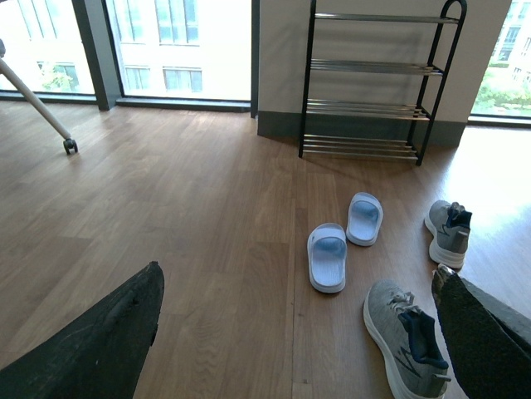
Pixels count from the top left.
### If one person said the slide sandal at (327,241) is left of the black caster and another said the black caster is left of the slide sandal, which claim would be wrong, the first claim or the second claim?
A) the first claim
B) the second claim
A

### Which of the black caster or the sneaker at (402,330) does not have the other one to its right, from the camera's view?
A) the sneaker
B) the black caster
A

### Suppose someone pokes the sneaker so it slides right in the picture; does it go toward the centre or away from the centre of the frame?
A) away from the centre
B) toward the centre
A

### With only the camera's flash as light, would the slide sandal receive more flash light than the black caster?
A) yes
B) no
A

### If the image is read out row by row starting from the top, is the sneaker reached after the black caster?
A) no
B) yes
B

### Were the two exactly the same model, which would appear tinier in this gripper's view, the black caster or the slide sandal?
A) the slide sandal
B) the black caster
B

